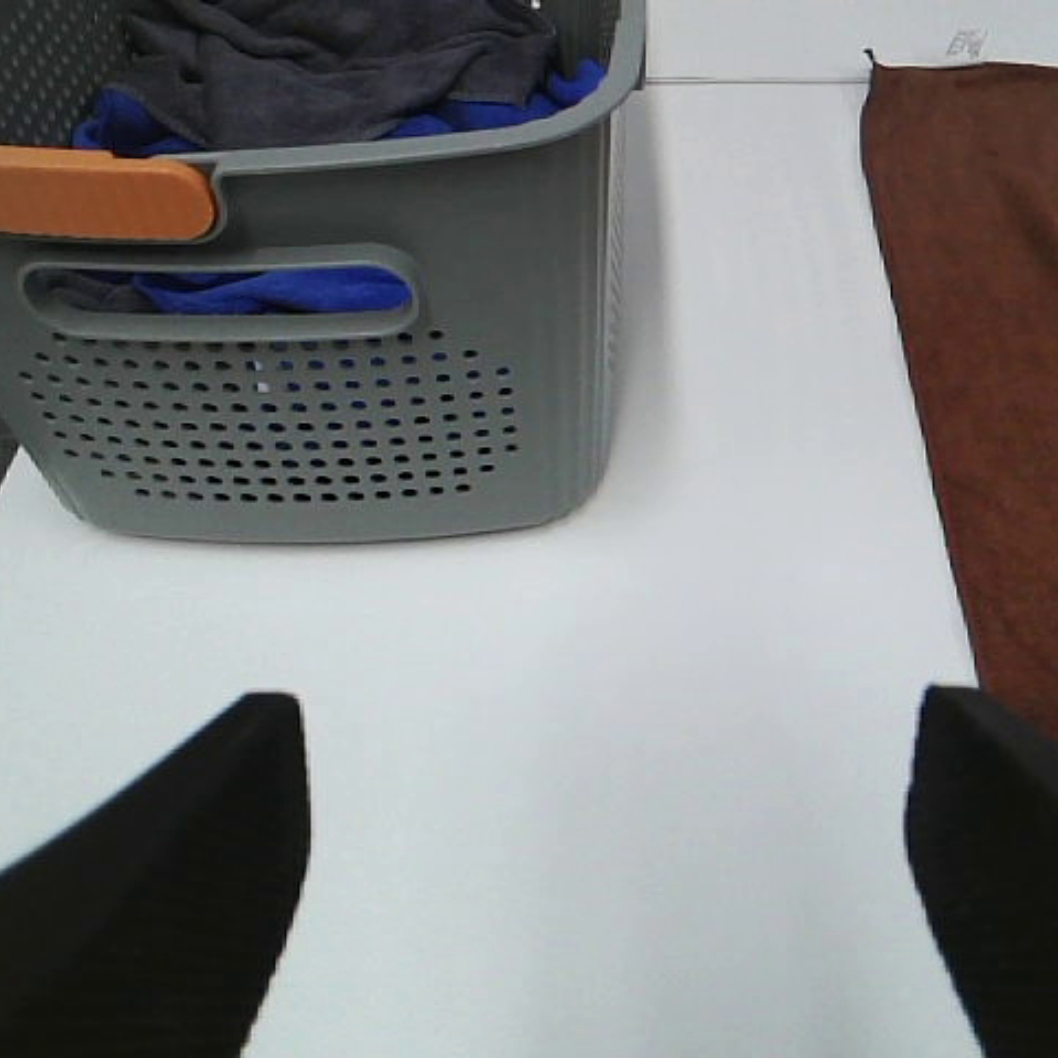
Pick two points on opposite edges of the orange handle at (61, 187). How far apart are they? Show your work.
Physical span ~ 2.4 cm
Opposite edges: (58, 236), (64, 148)
Span in the image = sqrt((64 - 58)**2 + (236 - 148)**2) = 88 px
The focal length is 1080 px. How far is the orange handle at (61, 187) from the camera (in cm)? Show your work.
Depth = focal length * physical span / span in the image = 1080 * 2.4 / 88 = 29.5 cm
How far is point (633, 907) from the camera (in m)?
0.351
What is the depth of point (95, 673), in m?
0.410
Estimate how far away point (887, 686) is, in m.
0.401
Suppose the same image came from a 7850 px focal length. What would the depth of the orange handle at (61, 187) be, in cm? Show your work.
Depth = focal length * physical span / span in the image = 7850 * 2.4 / 88 = 214.1 cm
